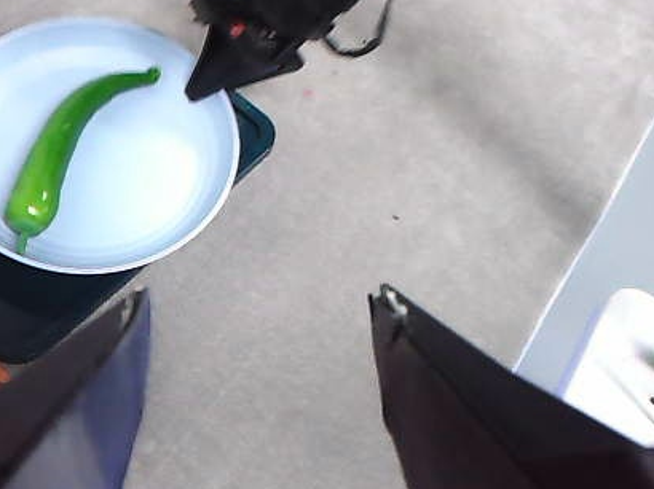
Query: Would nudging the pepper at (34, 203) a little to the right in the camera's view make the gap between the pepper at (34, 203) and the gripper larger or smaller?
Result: smaller
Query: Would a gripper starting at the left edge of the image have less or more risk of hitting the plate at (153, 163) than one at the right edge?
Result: more
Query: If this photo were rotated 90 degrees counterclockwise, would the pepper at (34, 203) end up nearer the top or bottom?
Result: bottom
